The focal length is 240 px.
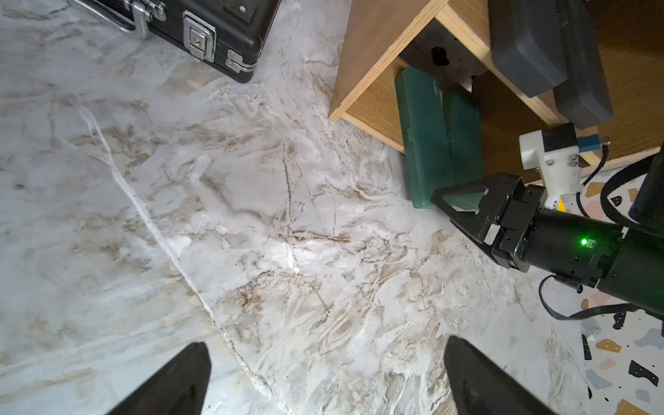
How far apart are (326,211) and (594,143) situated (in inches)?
10.96

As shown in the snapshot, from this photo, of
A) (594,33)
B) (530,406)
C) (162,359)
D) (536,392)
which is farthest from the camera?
(536,392)

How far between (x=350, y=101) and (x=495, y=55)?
0.143 m

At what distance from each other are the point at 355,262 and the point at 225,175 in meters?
0.178

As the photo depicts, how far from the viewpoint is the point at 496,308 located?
0.434 m

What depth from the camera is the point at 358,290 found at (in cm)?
30.3

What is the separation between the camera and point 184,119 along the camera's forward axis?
9.63 inches

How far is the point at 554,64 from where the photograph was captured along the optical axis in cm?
20.6

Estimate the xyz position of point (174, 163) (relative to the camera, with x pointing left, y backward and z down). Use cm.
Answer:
(15.1, -23.2, -3.8)

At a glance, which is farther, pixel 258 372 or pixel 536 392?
pixel 536 392

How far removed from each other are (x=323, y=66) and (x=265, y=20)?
4.63 inches

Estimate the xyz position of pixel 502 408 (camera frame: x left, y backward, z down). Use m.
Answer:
(-0.045, -0.065, 0.050)

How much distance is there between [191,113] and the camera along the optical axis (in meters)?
0.249

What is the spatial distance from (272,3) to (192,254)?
246 millimetres

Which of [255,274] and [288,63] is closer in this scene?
[255,274]

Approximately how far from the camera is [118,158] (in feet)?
0.695

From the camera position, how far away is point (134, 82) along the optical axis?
22.9 centimetres

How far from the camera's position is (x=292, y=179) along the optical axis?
11.39 inches

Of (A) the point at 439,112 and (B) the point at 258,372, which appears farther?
(A) the point at 439,112

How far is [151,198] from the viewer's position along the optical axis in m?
0.218

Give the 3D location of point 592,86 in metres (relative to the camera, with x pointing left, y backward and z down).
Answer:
(-0.254, -0.247, -0.110)

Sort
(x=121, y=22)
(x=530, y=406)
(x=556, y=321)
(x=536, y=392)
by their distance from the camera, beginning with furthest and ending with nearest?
(x=556, y=321)
(x=536, y=392)
(x=121, y=22)
(x=530, y=406)

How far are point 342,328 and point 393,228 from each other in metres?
0.145
